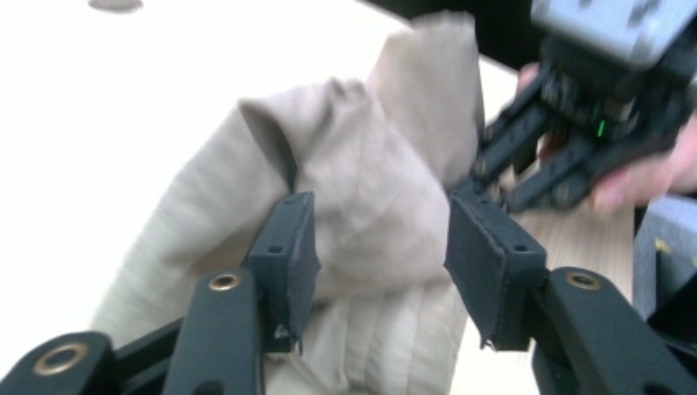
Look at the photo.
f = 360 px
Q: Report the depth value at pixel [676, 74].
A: About 16.1 centimeters
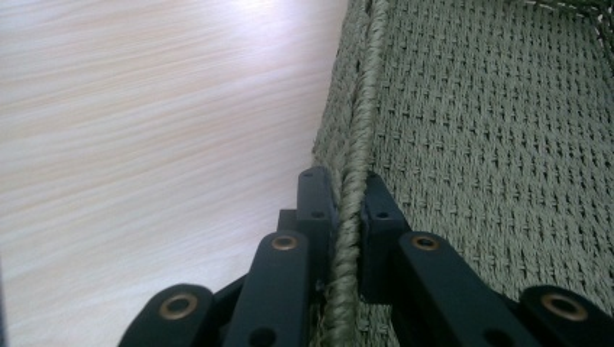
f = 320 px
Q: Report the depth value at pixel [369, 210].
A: About 8.1 centimeters
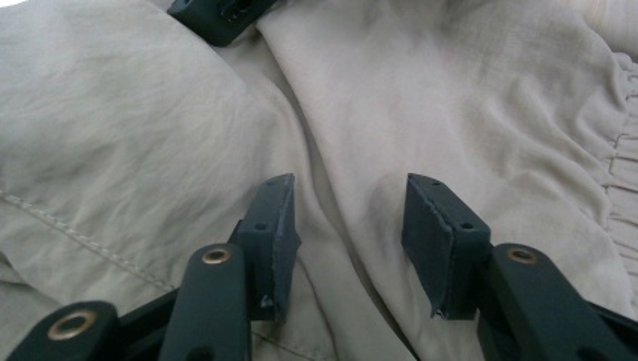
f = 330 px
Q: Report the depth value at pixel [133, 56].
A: About 10.7 centimeters
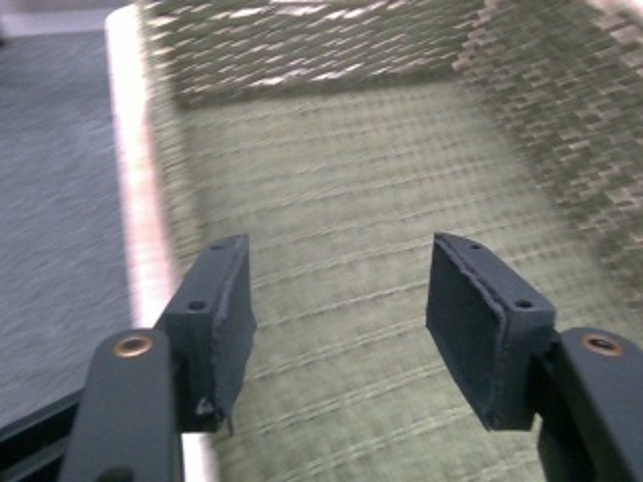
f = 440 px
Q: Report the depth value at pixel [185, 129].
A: About 30.9 centimeters
